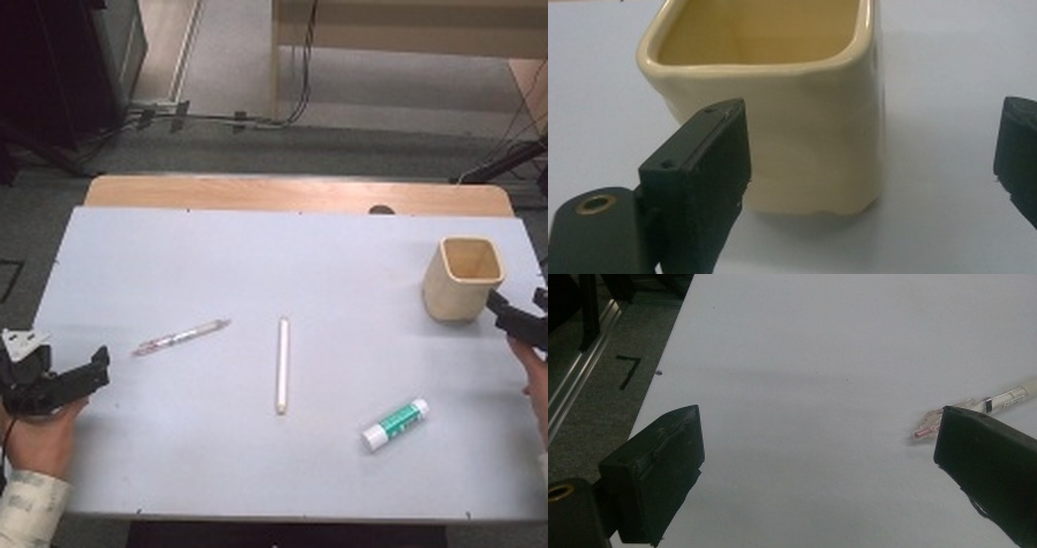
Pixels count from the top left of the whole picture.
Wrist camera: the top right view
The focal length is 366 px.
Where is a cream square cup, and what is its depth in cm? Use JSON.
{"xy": [779, 74], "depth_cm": 11.2}
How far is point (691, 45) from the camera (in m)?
0.156
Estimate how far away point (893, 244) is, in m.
0.183
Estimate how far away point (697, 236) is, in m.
0.071
